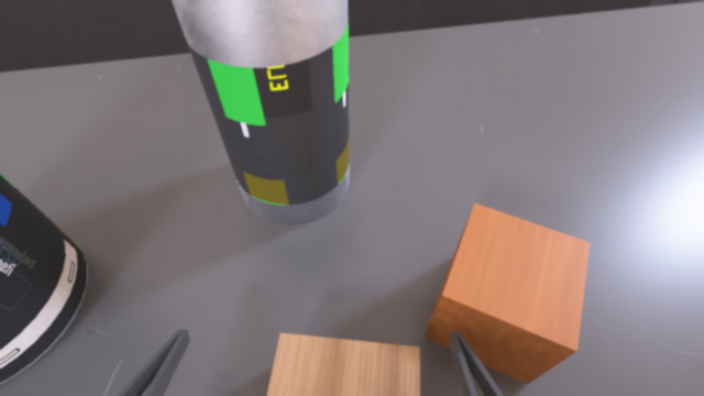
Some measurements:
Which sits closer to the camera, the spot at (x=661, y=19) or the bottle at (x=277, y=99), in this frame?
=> The bottle at (x=277, y=99) is nearer.
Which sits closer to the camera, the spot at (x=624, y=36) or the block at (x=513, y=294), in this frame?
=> The block at (x=513, y=294) is nearer.
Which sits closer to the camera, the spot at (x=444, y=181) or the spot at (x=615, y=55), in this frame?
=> The spot at (x=444, y=181) is nearer.
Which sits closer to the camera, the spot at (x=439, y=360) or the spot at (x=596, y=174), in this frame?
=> The spot at (x=439, y=360) is nearer.
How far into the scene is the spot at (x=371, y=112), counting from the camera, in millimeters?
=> Depth: 220 mm.
